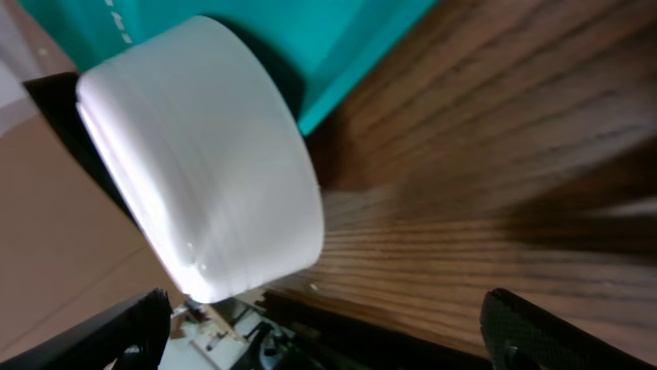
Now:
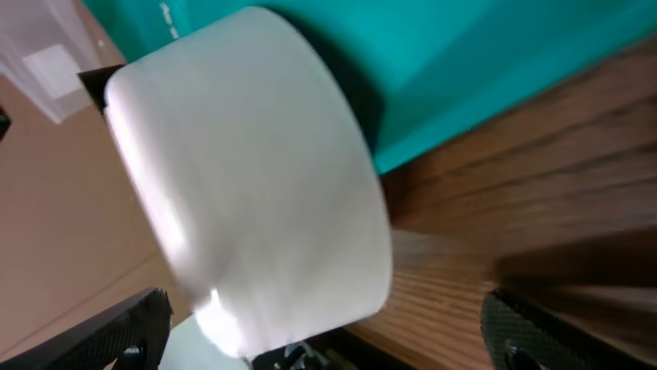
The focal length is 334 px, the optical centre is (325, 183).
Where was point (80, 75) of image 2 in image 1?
[25, 84]
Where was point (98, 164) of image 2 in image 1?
[45, 180]
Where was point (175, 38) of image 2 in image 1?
[129, 43]
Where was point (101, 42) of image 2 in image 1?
[43, 51]
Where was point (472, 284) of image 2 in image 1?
[393, 226]
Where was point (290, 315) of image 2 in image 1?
[244, 251]
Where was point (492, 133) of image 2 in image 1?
[381, 99]
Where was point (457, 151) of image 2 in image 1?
[363, 117]
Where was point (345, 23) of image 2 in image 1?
[270, 23]
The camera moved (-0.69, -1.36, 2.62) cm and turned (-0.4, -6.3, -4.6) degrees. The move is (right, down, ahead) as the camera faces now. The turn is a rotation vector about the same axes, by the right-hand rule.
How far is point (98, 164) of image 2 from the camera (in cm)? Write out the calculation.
Same point in image 1: (45, 180)
Lens distortion: small
Without the rotation = (45, 180) rotated by (0.4, 6.3, 4.6) degrees = (103, 159)
Parallax in x = 103 - 98 = 5 px, too small to triangulate
Estimated depth ≈ 65.5 cm
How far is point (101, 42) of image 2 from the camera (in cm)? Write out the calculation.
Same point in image 1: (43, 51)
Lens distortion: small
Without the rotation = (43, 51) rotated by (0.4, 6.3, 4.6) degrees = (110, 40)
Parallax in x = 110 - 101 = 9 px, too small to triangulate
Estimated depth ≈ 38.2 cm
